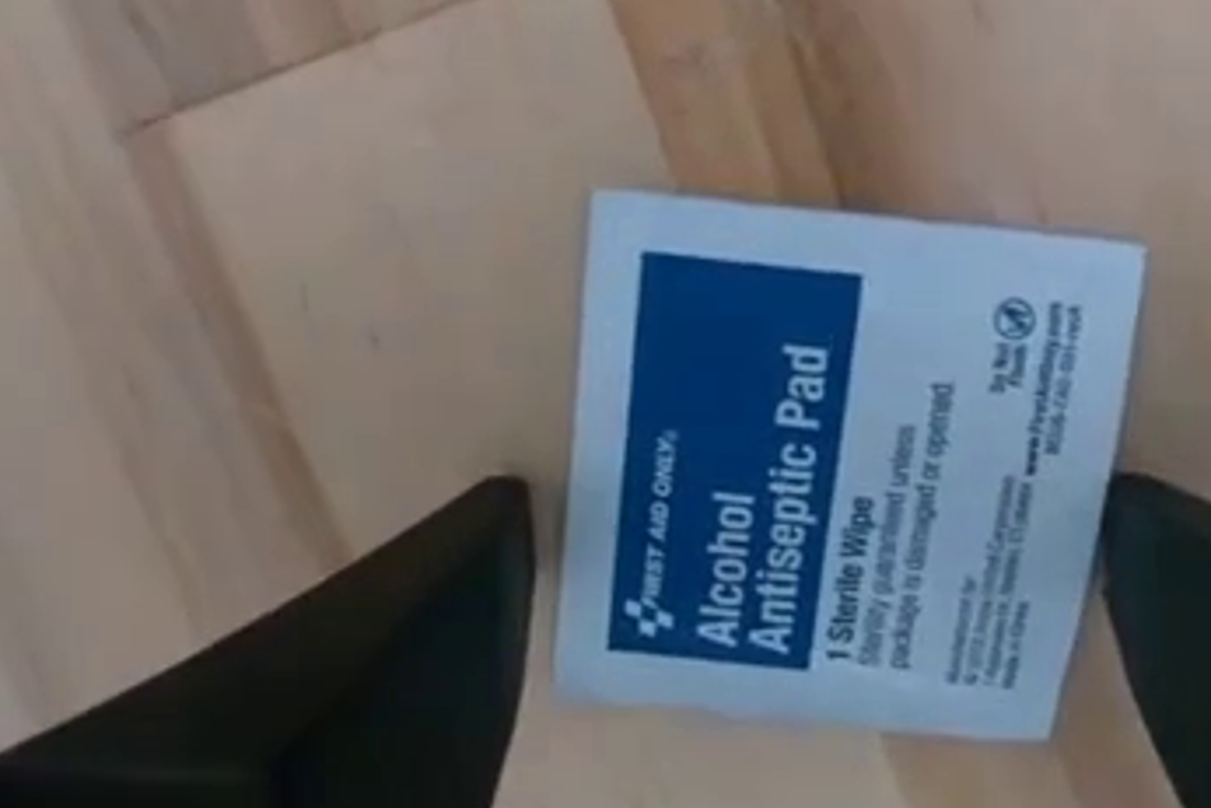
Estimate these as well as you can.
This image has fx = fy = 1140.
<question>What's the distance to the packet seen at (596, 522) from the camera position? A rough figure will do.</question>
<answer>~4 inches</answer>
<question>i wonder if the packet seen at (596, 522) is wider than 1 inch</question>
<answer>yes</answer>
